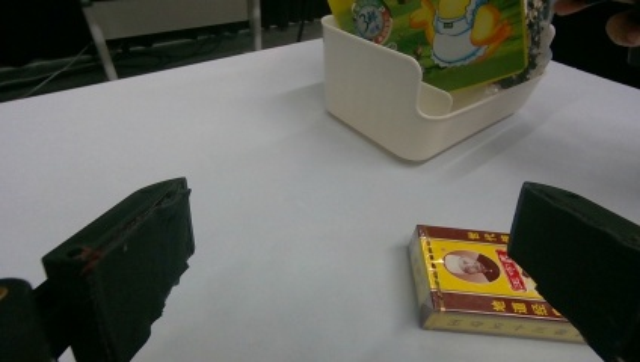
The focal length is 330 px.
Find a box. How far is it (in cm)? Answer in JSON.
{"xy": [479, 297], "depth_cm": 17.2}
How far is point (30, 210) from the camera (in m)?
0.22
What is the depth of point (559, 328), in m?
0.17
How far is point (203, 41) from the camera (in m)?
2.10
